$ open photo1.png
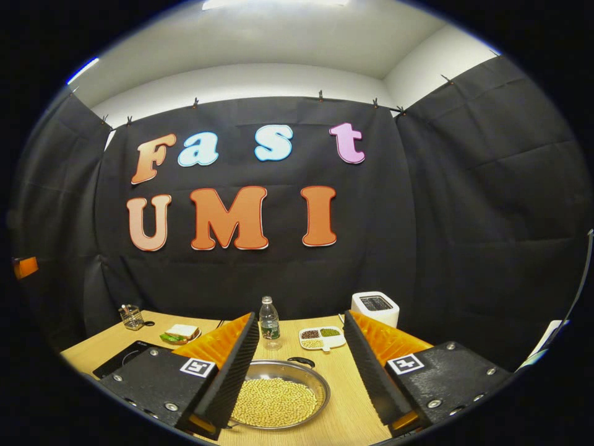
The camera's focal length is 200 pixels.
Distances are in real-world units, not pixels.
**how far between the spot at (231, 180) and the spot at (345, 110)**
roughly 706 mm

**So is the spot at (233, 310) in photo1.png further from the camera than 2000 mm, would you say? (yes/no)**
no

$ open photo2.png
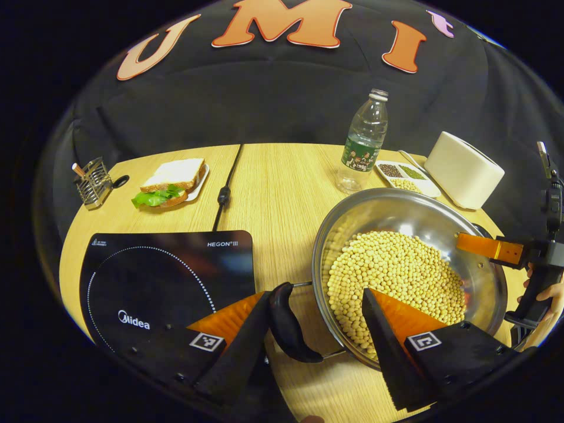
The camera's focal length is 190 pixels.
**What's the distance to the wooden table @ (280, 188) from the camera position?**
roughly 343 mm

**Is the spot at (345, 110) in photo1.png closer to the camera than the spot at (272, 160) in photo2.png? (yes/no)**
no

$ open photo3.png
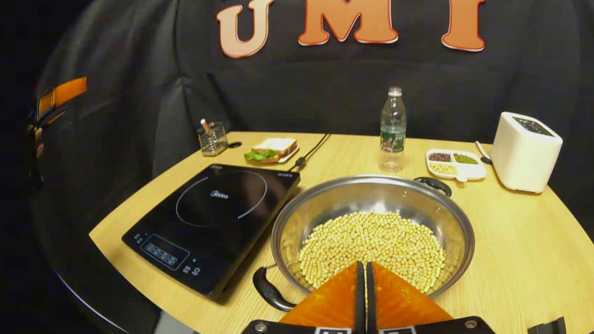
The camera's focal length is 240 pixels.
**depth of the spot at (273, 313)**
roughly 234 mm

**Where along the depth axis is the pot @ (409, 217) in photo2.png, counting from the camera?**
roughly 228 mm

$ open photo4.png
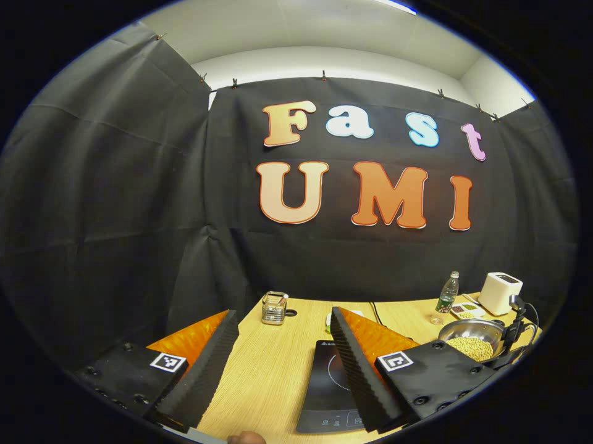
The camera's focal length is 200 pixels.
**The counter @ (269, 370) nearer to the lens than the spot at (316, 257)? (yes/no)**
yes

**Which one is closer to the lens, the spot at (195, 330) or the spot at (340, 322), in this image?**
the spot at (195, 330)

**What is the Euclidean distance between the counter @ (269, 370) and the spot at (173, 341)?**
roughly 396 mm

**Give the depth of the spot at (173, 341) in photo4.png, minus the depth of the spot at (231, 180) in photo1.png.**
-737 mm

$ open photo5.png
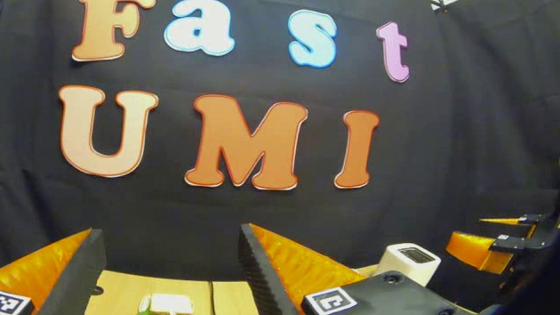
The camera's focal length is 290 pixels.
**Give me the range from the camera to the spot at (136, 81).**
roughly 632 mm

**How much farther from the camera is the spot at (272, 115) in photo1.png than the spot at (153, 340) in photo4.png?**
440 mm

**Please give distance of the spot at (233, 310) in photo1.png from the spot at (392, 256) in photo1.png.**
roughly 751 mm

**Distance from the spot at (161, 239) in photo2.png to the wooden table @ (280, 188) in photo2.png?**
roughly 227 mm

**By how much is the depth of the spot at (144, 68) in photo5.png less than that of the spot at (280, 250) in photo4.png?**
189 mm

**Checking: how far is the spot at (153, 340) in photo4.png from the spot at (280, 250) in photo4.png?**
roughly 676 mm

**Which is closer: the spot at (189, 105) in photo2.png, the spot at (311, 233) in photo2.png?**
the spot at (311, 233) in photo2.png

